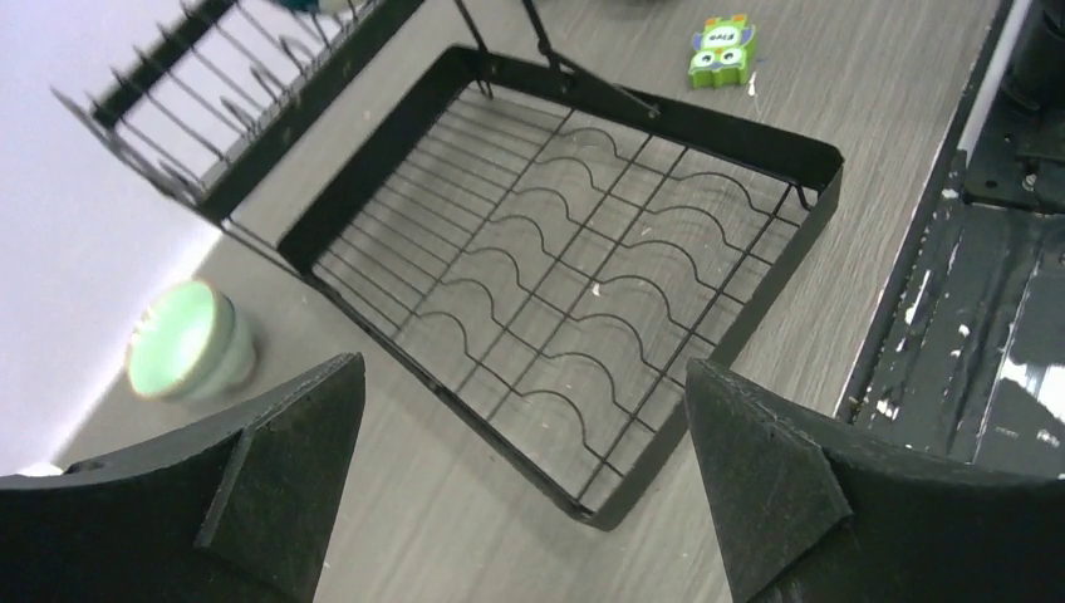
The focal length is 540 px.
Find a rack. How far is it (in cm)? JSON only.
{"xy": [556, 235], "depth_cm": 45.9}
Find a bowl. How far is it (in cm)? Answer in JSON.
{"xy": [190, 352], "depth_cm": 52.2}
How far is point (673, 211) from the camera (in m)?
0.427
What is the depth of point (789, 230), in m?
0.395
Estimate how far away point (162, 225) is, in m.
0.656
